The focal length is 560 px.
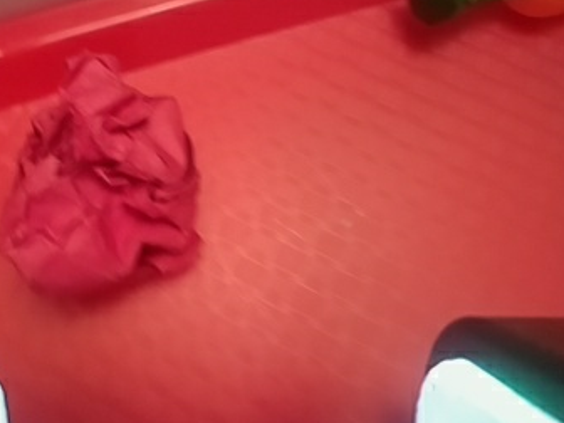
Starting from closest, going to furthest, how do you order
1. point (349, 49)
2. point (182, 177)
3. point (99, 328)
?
point (182, 177) < point (99, 328) < point (349, 49)

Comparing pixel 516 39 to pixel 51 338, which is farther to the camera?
pixel 516 39

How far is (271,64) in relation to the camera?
0.556 feet

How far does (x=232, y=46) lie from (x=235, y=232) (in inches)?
2.32

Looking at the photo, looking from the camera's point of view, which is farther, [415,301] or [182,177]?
[415,301]

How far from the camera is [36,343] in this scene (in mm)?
143

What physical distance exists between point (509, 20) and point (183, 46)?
0.11 meters

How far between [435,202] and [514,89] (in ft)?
0.15

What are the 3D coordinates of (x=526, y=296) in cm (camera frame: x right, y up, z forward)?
(6.8, -2.4, 16.4)

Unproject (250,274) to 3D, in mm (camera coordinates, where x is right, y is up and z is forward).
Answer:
(-8, -17, 155)

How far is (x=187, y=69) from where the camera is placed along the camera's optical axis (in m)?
0.17

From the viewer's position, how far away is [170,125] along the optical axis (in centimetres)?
12.4

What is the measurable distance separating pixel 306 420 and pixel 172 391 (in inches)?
1.40

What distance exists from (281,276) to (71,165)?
0.218 feet

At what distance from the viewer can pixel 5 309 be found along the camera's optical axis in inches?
5.66

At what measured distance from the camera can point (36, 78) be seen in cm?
15.6

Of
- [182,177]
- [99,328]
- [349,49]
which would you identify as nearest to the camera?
[182,177]

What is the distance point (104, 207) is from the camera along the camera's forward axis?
0.12 m

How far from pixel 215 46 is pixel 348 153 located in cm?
5.2

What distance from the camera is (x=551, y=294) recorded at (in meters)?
0.17

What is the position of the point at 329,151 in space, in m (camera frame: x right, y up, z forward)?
(0.014, 0.017, 0.165)

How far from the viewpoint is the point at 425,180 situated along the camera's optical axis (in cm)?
16.7
